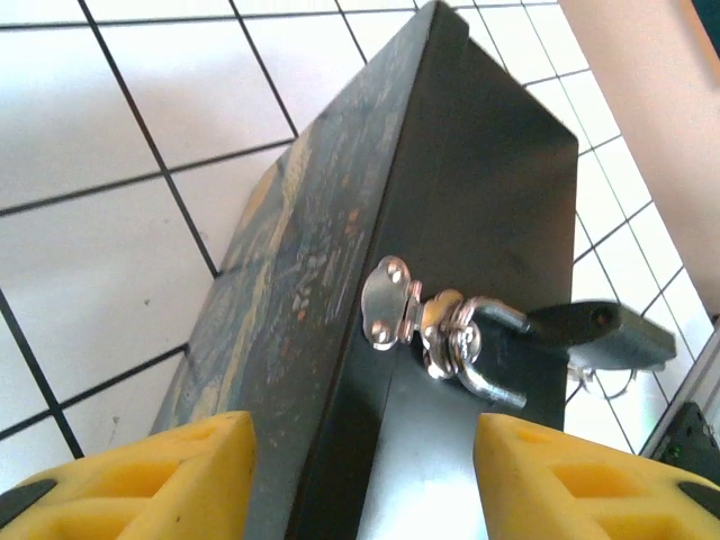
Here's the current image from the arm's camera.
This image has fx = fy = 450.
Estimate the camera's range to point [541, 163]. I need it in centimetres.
around 16.8 cm
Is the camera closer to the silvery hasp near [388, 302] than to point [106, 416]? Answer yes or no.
yes
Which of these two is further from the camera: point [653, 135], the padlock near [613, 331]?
point [653, 135]
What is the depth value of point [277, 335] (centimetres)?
around 13.9 cm
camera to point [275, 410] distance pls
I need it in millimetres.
around 117 mm
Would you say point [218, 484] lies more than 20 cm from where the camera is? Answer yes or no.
no
